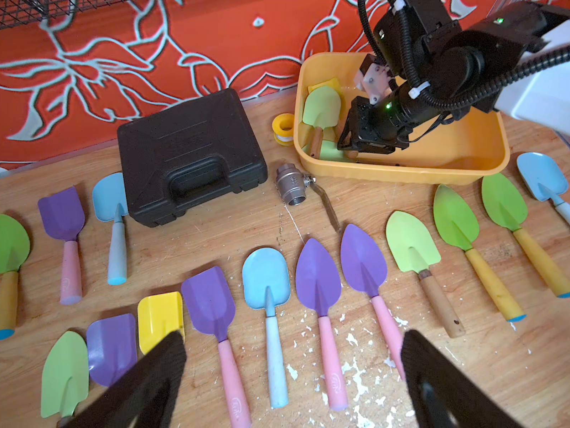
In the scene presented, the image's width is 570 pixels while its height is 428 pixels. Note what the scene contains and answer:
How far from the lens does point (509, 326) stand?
13.96 inches

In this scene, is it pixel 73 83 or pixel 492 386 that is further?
pixel 73 83

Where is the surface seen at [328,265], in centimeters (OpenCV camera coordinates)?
(7.2, 7.8, 39.0)

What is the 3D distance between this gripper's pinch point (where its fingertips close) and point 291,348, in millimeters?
299

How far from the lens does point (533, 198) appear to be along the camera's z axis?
419 mm

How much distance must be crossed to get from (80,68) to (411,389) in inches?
22.41

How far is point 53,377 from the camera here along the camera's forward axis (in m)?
0.367

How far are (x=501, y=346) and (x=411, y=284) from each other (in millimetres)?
140

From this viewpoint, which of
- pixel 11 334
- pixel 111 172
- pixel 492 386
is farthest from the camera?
pixel 111 172

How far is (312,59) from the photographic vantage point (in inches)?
18.27

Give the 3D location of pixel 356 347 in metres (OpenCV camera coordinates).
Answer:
(0.105, 0.184, 0.357)

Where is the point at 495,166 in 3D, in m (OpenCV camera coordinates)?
(0.335, -0.070, 0.371)

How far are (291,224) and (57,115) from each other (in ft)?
1.559

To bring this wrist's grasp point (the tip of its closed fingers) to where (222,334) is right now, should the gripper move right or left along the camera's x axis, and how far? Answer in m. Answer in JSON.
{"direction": "left", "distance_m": 0.095}

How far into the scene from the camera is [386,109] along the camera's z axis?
331 millimetres

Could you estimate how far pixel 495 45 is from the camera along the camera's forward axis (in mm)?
205

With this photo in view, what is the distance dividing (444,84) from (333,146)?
0.229 m

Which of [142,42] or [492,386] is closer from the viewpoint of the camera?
[492,386]

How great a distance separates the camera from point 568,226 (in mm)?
398

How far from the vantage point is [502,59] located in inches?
8.00

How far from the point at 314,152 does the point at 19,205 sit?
57.6cm

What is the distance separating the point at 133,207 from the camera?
0.387 meters

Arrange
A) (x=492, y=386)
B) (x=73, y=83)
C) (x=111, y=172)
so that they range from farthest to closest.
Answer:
(x=111, y=172) → (x=73, y=83) → (x=492, y=386)

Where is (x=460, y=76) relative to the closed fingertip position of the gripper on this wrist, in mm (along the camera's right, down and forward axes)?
(170, -174, 131)

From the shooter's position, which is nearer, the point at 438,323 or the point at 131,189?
the point at 438,323

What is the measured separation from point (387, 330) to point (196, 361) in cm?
28.2

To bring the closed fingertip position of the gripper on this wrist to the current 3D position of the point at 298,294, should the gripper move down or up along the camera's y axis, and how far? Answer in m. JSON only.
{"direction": "down", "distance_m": 0.070}
